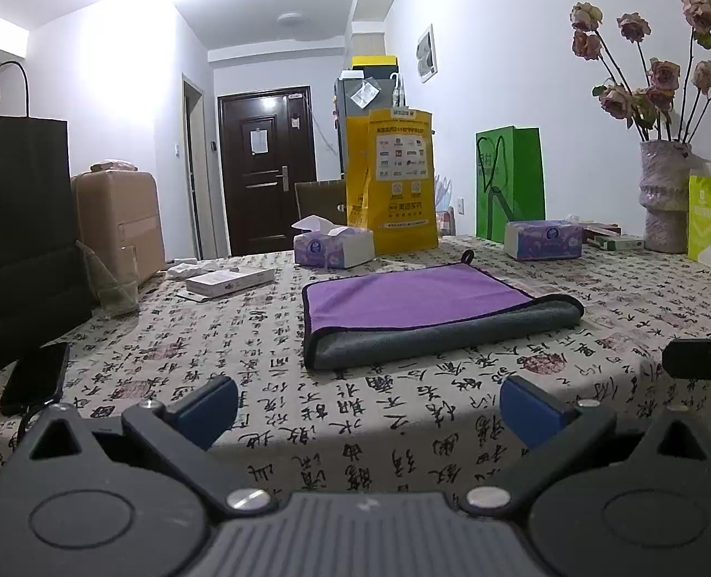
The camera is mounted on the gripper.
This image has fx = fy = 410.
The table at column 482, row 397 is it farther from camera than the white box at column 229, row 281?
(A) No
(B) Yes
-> (A) No
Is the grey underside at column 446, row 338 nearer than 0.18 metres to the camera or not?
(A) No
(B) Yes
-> (A) No
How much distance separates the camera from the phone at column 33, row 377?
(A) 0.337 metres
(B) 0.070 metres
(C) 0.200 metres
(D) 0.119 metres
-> (A) 0.337 metres
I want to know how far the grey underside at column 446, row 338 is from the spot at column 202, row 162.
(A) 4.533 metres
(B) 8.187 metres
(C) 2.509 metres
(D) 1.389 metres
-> (A) 4.533 metres
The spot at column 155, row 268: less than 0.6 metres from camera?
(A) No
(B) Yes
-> (A) No
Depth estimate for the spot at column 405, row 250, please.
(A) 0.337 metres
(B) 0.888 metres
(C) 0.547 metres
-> (B) 0.888 metres
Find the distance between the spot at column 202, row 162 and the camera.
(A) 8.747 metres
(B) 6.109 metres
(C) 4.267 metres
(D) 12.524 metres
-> (C) 4.267 metres
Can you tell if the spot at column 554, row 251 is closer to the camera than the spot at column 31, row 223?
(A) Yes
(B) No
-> (B) No
